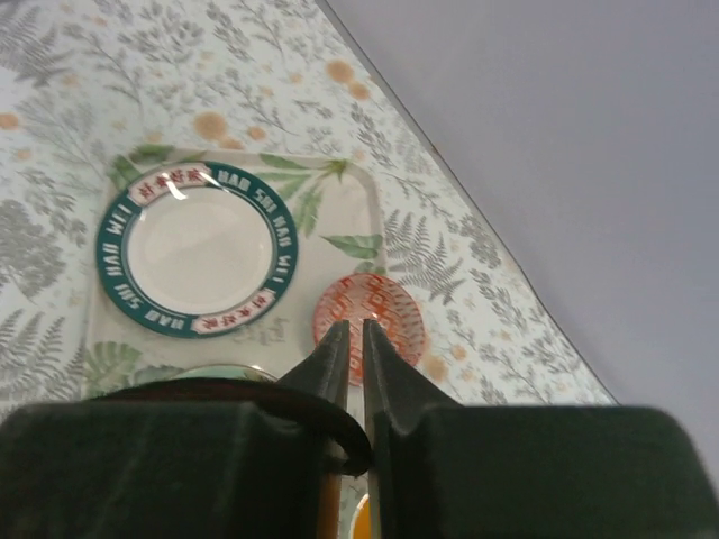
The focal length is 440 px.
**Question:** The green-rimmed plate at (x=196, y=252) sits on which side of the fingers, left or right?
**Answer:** Left.

